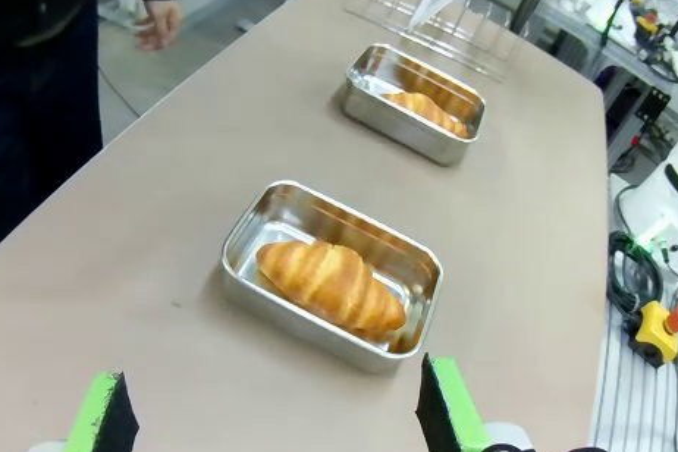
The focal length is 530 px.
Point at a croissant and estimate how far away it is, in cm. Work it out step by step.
Pixel: (320, 276)
Edges: (262, 246), (404, 317)
Span in the image = √((404 - 262)² + (317 - 246)²) = 159 px
Actual span ≈ 14.4 cm
Distance = focal length × actual span / span in the image = 530 × 14.4 / 159 = 48.0 cm
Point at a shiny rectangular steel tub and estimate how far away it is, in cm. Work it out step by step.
Pixel: (288, 210)
Edges: (301, 338), (362, 216)
Span in the image = √((362 - 301)² + (338 - 216)²) = 136 px
Actual span ≈ 12.6 cm
Distance = focal length × actual span / span in the image = 530 × 12.6 / 136 = 49.1 cm
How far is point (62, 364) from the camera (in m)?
0.40
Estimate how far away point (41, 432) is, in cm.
36.3
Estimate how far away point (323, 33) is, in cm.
78.9
